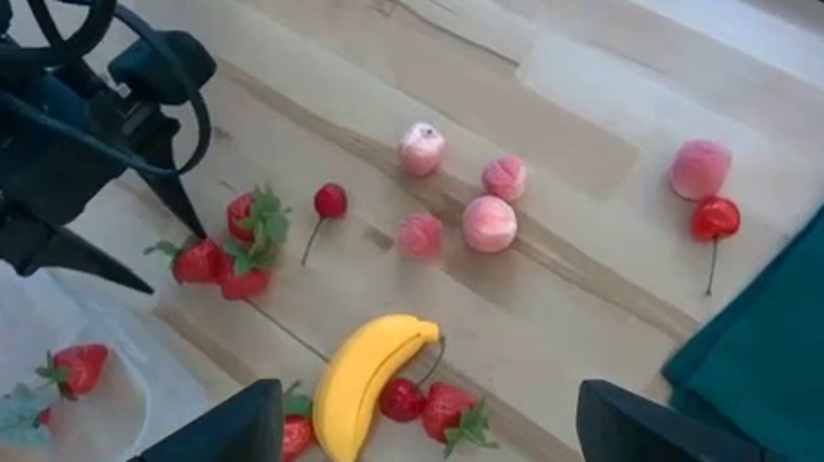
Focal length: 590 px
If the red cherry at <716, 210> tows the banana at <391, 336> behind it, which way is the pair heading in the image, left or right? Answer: right
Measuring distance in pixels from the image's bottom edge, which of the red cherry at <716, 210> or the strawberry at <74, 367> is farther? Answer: the red cherry
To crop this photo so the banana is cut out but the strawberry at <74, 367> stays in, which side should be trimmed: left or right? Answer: right
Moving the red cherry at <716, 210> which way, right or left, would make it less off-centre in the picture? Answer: left
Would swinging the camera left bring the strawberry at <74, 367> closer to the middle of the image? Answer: yes
